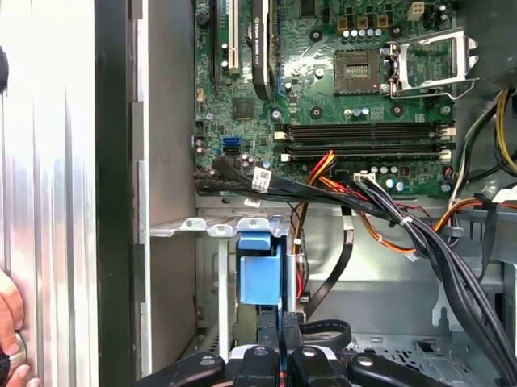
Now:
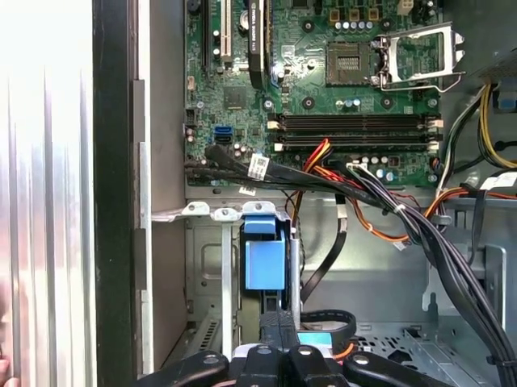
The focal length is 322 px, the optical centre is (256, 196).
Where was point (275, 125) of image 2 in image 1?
[282, 135]
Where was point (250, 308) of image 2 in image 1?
[248, 320]
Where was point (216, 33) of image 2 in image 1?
[224, 46]
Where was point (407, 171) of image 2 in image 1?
[418, 180]
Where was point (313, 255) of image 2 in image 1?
[323, 264]
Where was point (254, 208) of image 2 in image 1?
[249, 224]
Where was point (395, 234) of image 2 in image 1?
[406, 245]
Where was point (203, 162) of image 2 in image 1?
[212, 173]
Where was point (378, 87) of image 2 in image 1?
[388, 95]
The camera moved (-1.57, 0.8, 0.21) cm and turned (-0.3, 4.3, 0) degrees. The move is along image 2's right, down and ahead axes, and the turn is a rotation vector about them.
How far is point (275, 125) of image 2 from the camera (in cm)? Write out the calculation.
Match in image 1: (282, 135)
Lens distortion: small
Corrected for the turn = (282, 135) rotated by (0.3, -4.3, 0) degrees = (258, 133)
Disparity in x = 258 − 275 = -17 px
Pixels from centre = 258 − 256 = 2 px
Depth = (focal length × move right − pixels from centre × move ahead) / disparity = (322 × (-1.57) − 2 × 0.21) / (-17) = (-505.54 − 0.42) / (-17) = -505.96 / (-17) = 29.8 cm
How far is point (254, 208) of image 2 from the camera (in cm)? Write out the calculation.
Match in image 1: (249, 224)
Lens distortion: small
Corrected for the turn = (249, 224) rotated by (0.3, -4.3, 0) degrees = (225, 222)
Disparity in x = 225 − 254 = -29 px
Pixels from centre = 225 − 256 = -31 px
Depth = (focal length × move right − pixels from centre × move ahead) / disparity = (322 × (-1.57) − (-31) × 0.21) / (-29) = (-505.54 − (-6.51)) / (-29) = -499.03 / (-29) = 17.2 cm
